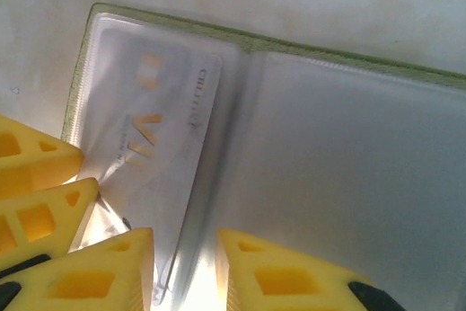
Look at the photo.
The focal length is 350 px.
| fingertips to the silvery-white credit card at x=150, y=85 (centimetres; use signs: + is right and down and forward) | [-1.2, -2.5, 5.2] |
